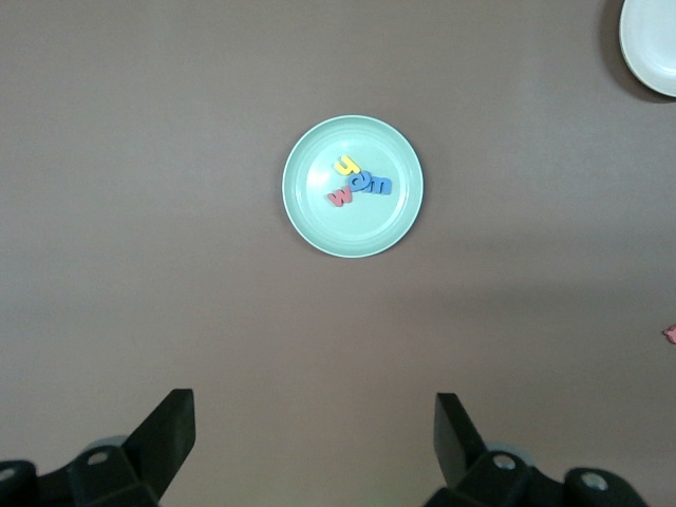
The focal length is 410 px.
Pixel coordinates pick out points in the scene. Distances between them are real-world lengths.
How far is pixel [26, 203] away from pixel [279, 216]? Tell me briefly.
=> My estimate is 393 millimetres.
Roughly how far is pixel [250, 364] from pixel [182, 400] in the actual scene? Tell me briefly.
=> It comes to 530 millimetres.
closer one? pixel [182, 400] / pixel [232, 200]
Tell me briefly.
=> Pixel [182, 400] is nearer the lens.
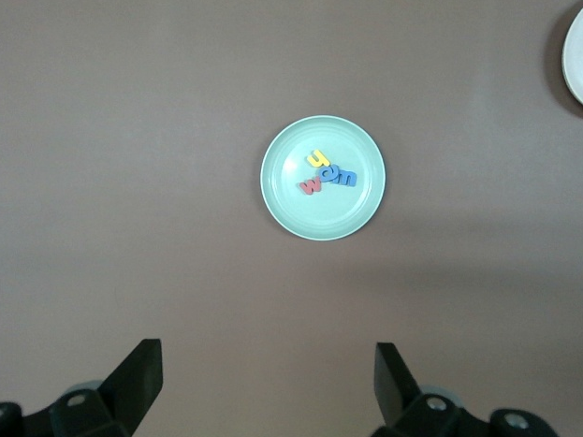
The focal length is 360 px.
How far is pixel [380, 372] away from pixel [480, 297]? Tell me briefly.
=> My estimate is 569 millimetres.
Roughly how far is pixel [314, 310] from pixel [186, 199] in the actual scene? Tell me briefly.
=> It comes to 293 millimetres.
